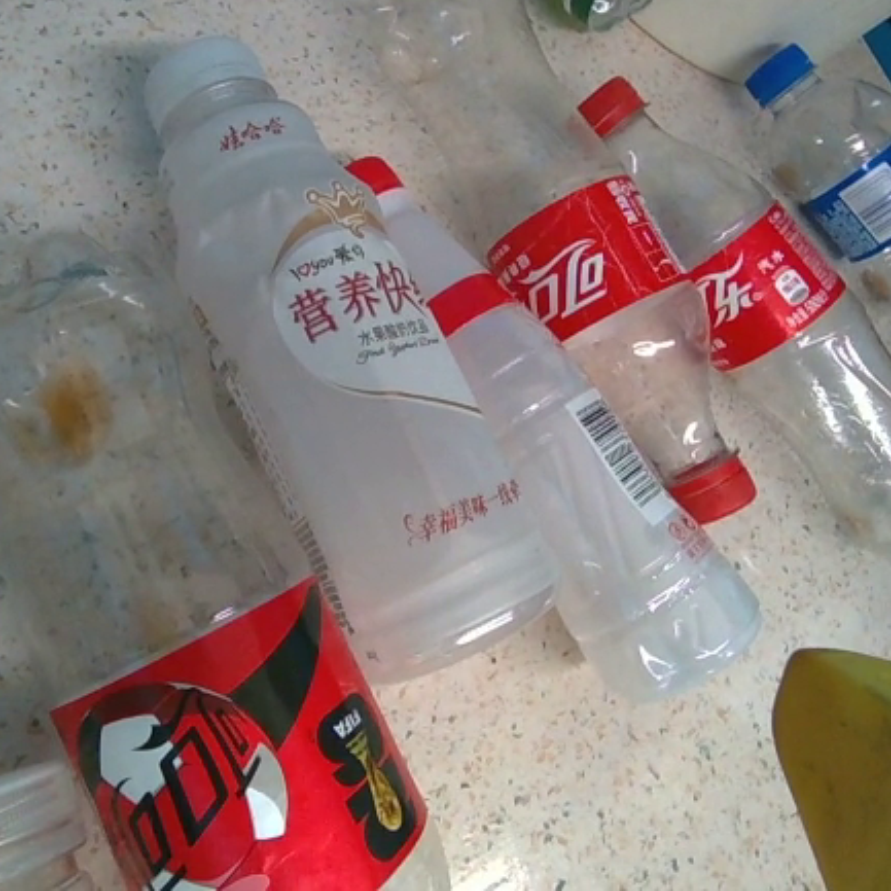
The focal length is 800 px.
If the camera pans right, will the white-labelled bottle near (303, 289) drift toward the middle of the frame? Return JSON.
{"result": "no"}
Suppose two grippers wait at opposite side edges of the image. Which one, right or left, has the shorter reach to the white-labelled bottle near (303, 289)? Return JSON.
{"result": "left"}
